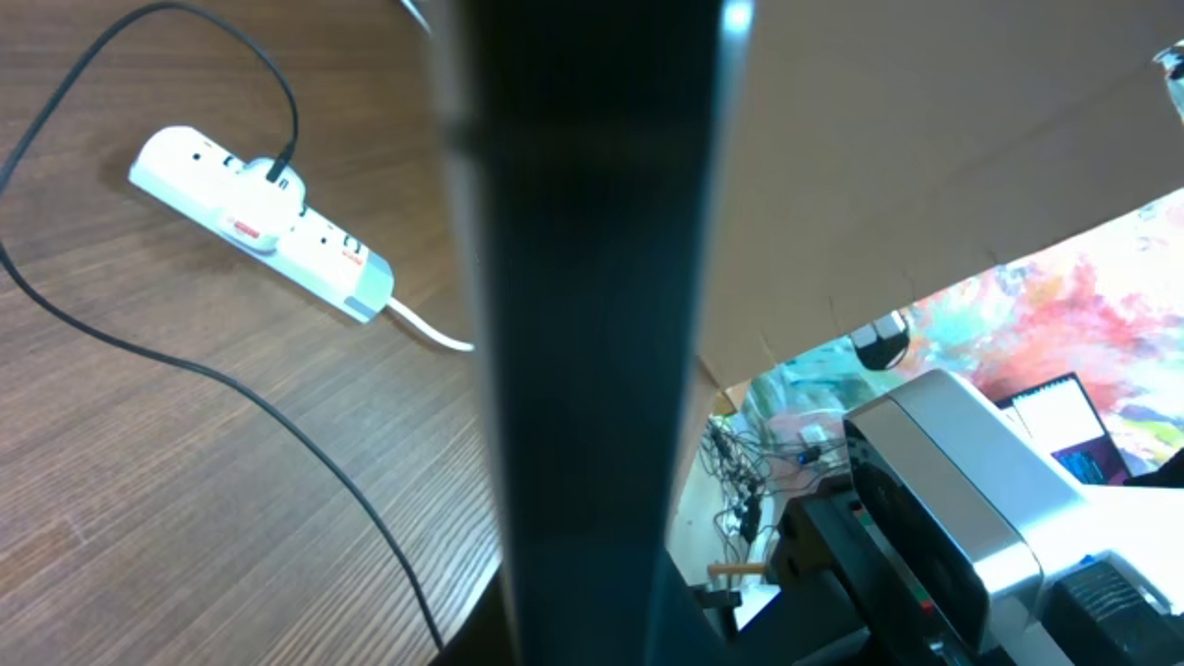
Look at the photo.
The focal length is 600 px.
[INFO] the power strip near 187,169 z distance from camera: 446 mm
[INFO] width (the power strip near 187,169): 73 mm
